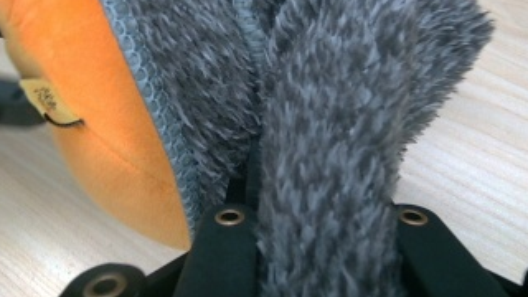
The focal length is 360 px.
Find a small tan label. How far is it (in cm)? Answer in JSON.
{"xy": [45, 101], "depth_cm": 9.7}
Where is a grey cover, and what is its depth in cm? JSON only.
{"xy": [317, 104], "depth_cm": 7.4}
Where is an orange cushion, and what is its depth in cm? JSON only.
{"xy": [76, 104], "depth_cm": 9.8}
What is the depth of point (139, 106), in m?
0.098
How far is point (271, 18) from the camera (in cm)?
9.8
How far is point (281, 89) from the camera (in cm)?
7.9
